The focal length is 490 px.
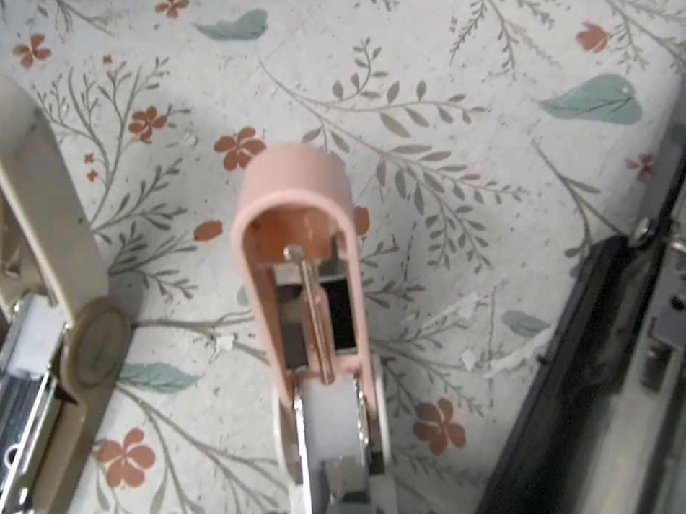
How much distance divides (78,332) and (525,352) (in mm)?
121

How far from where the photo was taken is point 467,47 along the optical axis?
6.89 inches

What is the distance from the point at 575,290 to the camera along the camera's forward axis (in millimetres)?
141

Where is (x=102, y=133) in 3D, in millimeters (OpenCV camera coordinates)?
(-85, -41, 174)

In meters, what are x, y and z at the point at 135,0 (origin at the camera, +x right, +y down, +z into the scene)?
(-0.081, -0.094, 0.192)

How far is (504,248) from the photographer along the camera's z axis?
150 mm

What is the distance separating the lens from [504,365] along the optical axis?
13.9cm

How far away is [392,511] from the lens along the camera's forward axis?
11.0 cm

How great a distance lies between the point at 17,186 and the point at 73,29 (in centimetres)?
11.8

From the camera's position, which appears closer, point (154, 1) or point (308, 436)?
point (308, 436)

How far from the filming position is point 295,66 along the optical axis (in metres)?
0.177

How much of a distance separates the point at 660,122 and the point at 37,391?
0.664 feet

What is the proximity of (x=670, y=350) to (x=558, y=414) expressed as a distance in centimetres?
2.8

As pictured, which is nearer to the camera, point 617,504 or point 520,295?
point 617,504

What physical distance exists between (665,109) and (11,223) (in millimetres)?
197

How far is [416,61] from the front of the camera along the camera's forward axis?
17.5 cm

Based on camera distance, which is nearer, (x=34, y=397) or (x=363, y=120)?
(x=34, y=397)

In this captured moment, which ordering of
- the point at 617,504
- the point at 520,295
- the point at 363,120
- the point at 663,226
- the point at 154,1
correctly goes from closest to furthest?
the point at 617,504 → the point at 663,226 → the point at 520,295 → the point at 363,120 → the point at 154,1

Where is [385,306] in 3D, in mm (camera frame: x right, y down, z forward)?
(13, 14, 147)

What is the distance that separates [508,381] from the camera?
5.41 inches

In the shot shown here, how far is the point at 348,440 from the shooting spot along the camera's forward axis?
0.361ft

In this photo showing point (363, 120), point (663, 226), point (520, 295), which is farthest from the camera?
point (363, 120)
